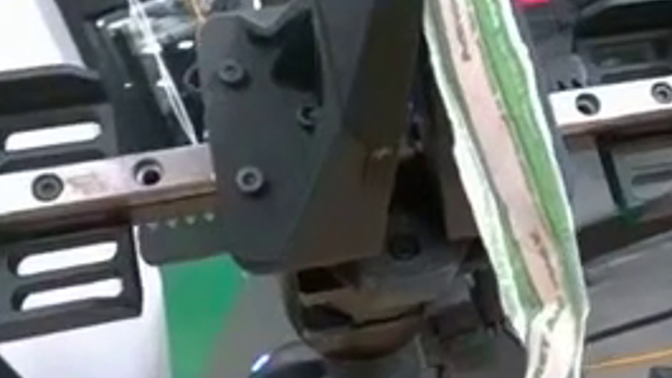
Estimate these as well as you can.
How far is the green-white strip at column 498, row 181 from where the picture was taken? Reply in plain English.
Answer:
Relative to the camera, the green-white strip at column 498, row 181 sits at a depth of 10.8 centimeters.
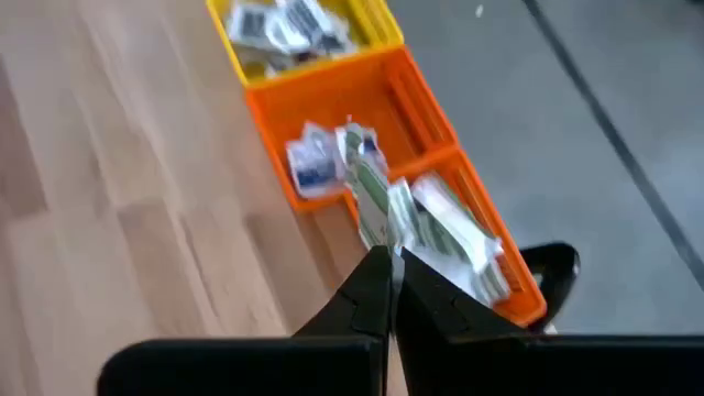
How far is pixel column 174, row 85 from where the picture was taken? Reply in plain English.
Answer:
Relative to the camera, pixel column 174, row 85 sits at a depth of 33.1 centimeters.
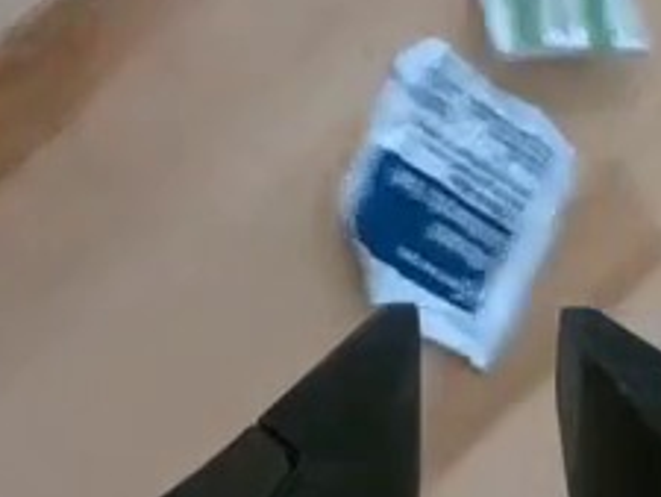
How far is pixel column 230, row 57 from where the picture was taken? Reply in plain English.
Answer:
Relative to the camera, pixel column 230, row 57 sits at a depth of 15.7 centimeters.
